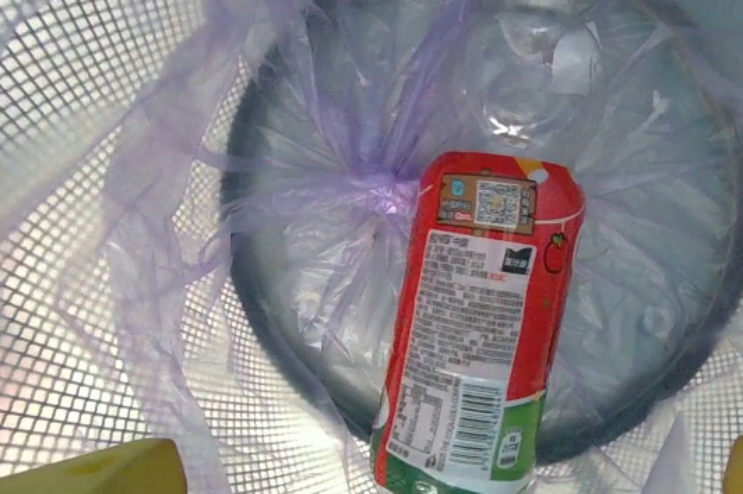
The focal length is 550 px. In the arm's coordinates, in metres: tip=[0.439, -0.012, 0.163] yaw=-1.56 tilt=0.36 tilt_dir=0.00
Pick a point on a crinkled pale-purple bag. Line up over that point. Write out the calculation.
Crinkled pale-purple bag: pixel (347, 187)
Spot straight below the gripper: (450, 343)
Gap right in the image ≈ -0.043 m
Gap up in the image ≈ 0.052 m
Image right, in the arm's axes = (cos(yaw), sin(yaw)) = (cos(-1.56), sin(-1.56)) = (0.011, -1.000)
Image up, in the arm's axes = (-sin(yaw), cos(yaw)) = (1.000, 0.011)
Move = gap right × image right + gap up × image up = -0.043 × (0.011, -1.000) + 0.052 × (1.000, 0.011) = (0.052, 0.044) m
Target = tip + move = (0.439, -0.012) + (0.052, 0.044) = (0.491, 0.032) m
Length of the move = √(0.052² + 0.044²) = 0.068 m
Already lined up (within 0.02 m)? 0.068 ≥ 0.02, so no
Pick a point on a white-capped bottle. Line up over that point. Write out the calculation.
White-capped bottle: pixel (478, 339)
Spot straight below the gripper: (450, 343)
Gap right in the image ≈ 0.009 m
Gap up in the image ≈ 0.002 m
Image right, in the arm's axes = (cos(yaw), sin(yaw)) = (cos(-1.56), sin(-1.56)) = (0.011, -1.000)
Image up, in the arm's axes = (-sin(yaw), cos(yaw)) = (1.000, 0.011)
Move = gap right × image right + gap up × image up = 0.009 × (0.011, -1.000) + 0.002 × (1.000, 0.011) = (0.002, -0.009) m
Target = tip + move = (0.439, -0.012) + (0.002, -0.009) = (0.441, -0.021) m
Length of the move = √(0.002² + (-0.009)²) = 0.009 m
Already lined up (within 0.02 m)? 0.009 < 0.02, so yes
